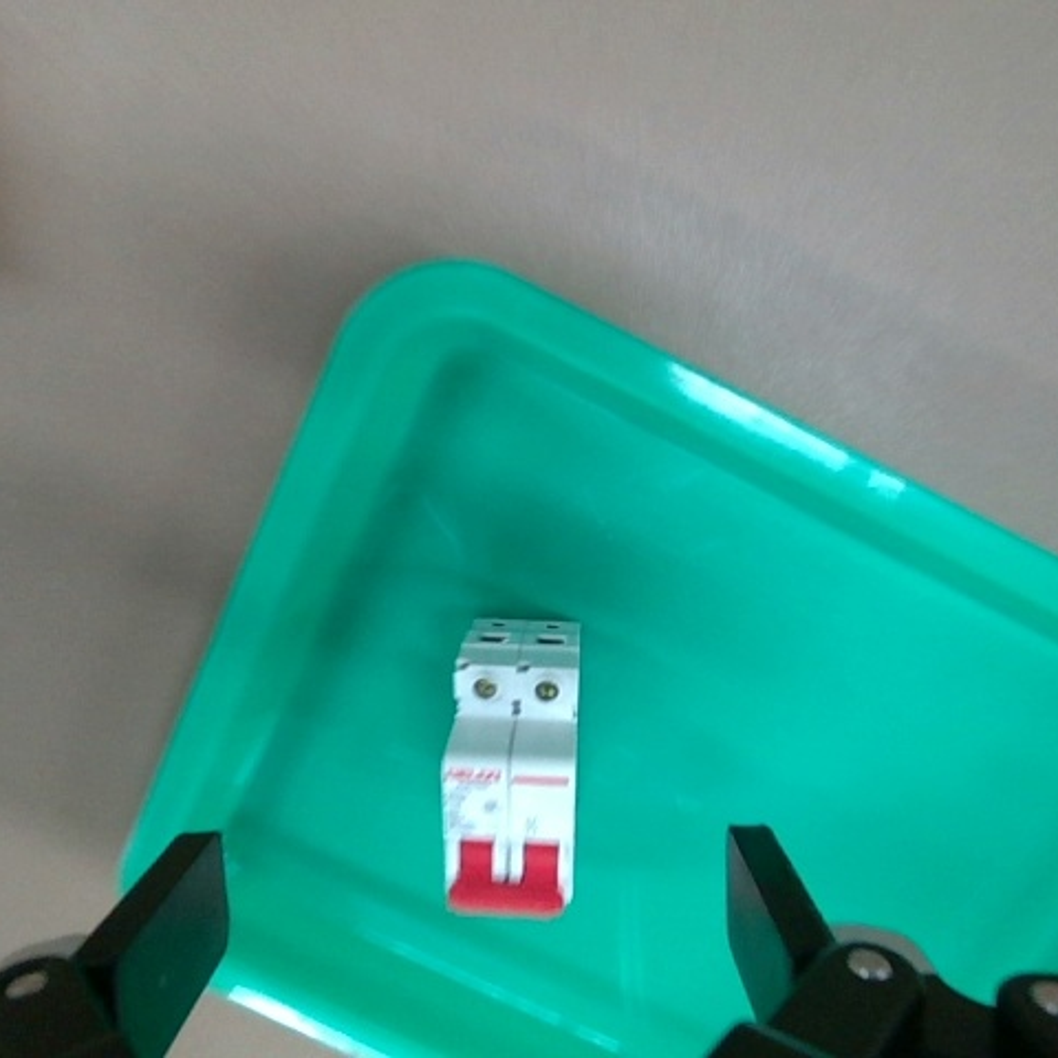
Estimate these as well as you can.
Q1. In a left-to-right scan of the image, is the green tray at (979, 743) met after or before the midpoint?
A1. after

Q2. In a left-to-right scan of the image, is the green tray at (979, 743) met after or before the midpoint?
A2. after

